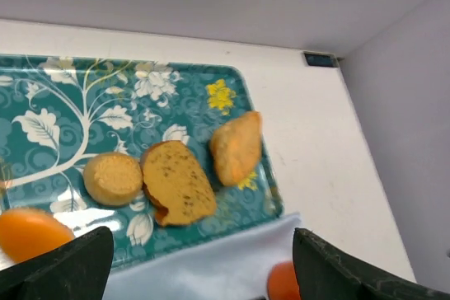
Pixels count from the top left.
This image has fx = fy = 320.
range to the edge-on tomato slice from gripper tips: No edge-on tomato slice visible
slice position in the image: (175,183)
